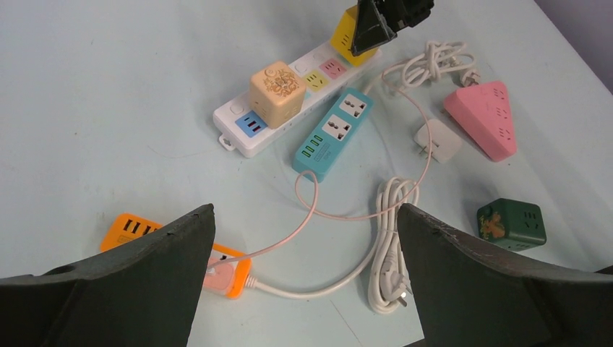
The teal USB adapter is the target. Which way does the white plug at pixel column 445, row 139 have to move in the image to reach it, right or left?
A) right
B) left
B
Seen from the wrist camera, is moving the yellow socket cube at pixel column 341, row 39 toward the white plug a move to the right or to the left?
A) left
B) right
B
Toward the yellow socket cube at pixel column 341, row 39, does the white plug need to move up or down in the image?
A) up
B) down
A
